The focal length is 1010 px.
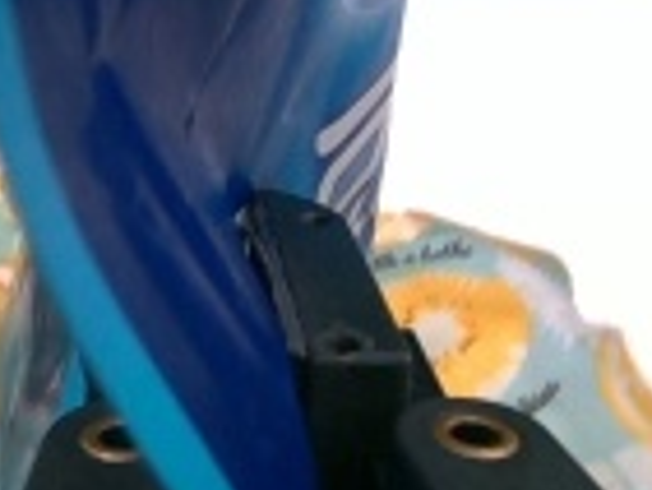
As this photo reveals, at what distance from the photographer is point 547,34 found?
19.49 inches

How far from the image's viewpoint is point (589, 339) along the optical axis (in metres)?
0.251

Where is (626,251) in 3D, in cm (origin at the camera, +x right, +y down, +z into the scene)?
(10.7, 0.2, 38.9)

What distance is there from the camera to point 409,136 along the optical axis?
0.412 m

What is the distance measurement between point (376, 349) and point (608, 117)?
39.4 centimetres

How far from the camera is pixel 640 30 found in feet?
1.698

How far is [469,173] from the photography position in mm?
403

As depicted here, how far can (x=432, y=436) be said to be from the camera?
2.91 inches

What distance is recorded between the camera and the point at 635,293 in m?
0.372

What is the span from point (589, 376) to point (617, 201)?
18.1cm

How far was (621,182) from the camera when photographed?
419 millimetres

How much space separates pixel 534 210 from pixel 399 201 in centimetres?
5.2

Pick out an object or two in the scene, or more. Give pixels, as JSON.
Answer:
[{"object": "blue film", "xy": [196, 113]}]

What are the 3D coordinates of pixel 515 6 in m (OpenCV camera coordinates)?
(0.091, -0.117, 0.510)
